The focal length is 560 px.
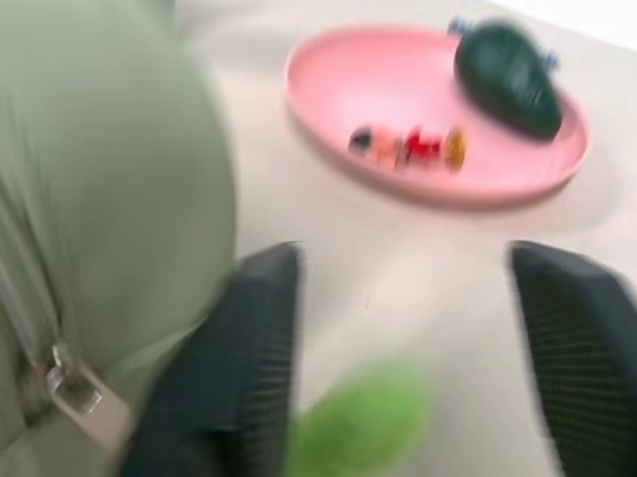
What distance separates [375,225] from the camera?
0.288 m

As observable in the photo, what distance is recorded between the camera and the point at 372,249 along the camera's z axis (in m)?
0.275

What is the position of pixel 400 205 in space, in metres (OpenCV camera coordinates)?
(0.045, -0.018, 0.301)

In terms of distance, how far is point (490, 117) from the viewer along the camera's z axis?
0.366 metres

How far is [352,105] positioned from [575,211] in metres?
0.154

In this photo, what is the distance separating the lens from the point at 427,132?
345 millimetres

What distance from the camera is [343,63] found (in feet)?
1.284

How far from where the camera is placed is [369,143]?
12.51 inches

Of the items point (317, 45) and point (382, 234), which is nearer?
point (382, 234)

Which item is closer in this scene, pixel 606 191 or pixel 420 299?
pixel 420 299

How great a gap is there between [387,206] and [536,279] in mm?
211

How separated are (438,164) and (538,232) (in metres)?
0.067

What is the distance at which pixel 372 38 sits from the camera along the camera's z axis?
0.418 m

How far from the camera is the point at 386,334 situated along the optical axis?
233mm

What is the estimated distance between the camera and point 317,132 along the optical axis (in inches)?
12.39

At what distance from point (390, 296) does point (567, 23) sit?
1.550 feet

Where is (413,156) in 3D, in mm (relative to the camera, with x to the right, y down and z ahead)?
(55, -47, 315)

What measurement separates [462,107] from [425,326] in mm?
195

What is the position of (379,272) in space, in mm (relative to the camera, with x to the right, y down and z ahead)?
(29, 16, 263)

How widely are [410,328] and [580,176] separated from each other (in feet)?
0.622
